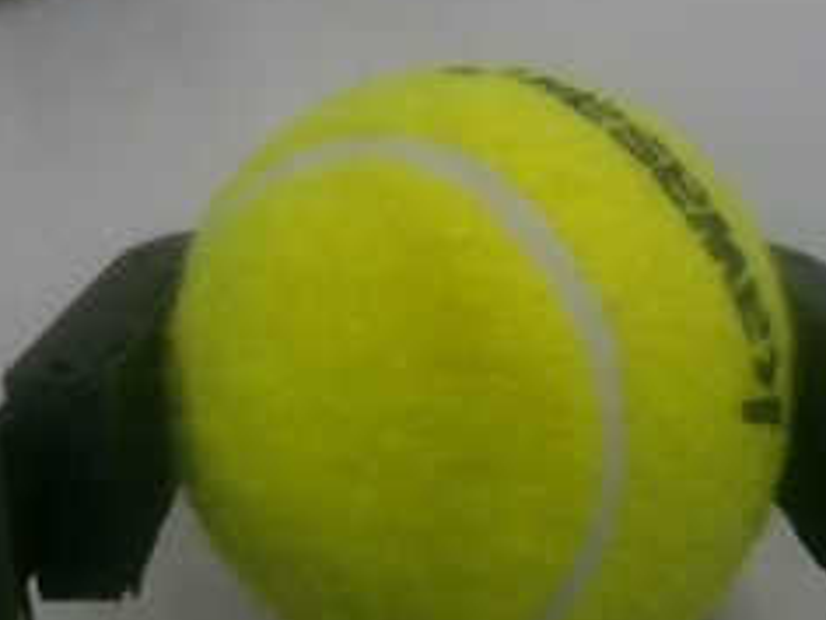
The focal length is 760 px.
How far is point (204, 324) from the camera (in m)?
0.07
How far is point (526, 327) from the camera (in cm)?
6.0
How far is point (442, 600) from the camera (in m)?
0.06
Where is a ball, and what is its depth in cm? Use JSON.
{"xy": [481, 348], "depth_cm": 6.1}
